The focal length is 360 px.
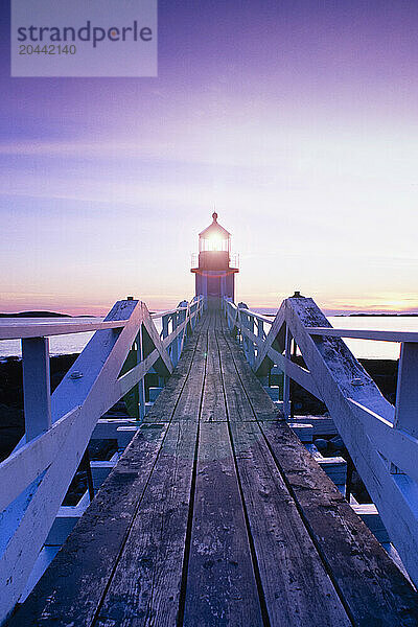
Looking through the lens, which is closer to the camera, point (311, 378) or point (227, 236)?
point (311, 378)

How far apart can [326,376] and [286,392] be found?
139 centimetres

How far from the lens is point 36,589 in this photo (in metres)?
1.44

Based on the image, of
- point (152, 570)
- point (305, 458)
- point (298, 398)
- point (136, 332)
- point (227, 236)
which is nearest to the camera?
point (152, 570)

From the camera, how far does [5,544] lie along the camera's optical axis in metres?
1.35

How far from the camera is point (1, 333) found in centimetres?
121

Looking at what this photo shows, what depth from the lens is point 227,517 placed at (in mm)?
1921

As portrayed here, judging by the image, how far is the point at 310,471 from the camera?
2.42 metres

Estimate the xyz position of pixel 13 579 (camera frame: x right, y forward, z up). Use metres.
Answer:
(-0.74, 1.35, -1.00)

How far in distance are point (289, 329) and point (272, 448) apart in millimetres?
1296

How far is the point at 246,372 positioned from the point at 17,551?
186 inches

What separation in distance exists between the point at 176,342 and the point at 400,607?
567cm

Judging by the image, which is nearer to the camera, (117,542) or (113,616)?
(113,616)

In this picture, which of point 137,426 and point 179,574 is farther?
point 137,426

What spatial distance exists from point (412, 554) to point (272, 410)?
232 cm

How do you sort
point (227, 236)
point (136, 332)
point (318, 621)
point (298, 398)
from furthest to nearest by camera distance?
point (227, 236) > point (298, 398) > point (136, 332) > point (318, 621)

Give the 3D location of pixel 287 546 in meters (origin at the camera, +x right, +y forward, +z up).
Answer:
(0.37, 1.68, -1.09)

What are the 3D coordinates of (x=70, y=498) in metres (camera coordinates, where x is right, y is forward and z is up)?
(-3.13, 8.11, -4.20)

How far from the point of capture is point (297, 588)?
4.69 ft

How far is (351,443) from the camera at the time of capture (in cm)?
219

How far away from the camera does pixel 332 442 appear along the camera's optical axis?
10406 mm

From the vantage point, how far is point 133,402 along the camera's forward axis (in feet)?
15.8

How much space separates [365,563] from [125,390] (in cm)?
224
